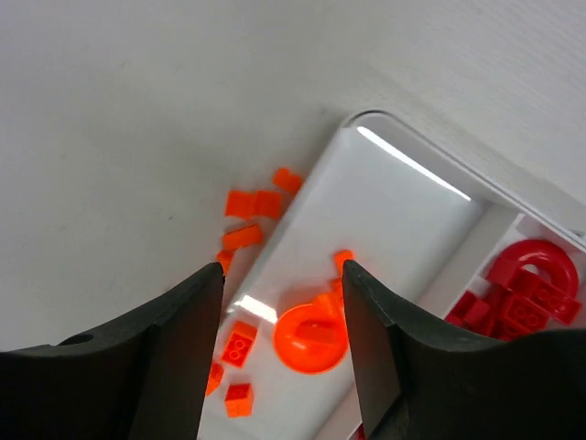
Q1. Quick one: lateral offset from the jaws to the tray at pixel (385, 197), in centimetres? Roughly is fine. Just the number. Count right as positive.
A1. 6

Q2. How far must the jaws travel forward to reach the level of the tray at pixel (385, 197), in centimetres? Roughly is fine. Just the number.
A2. 7

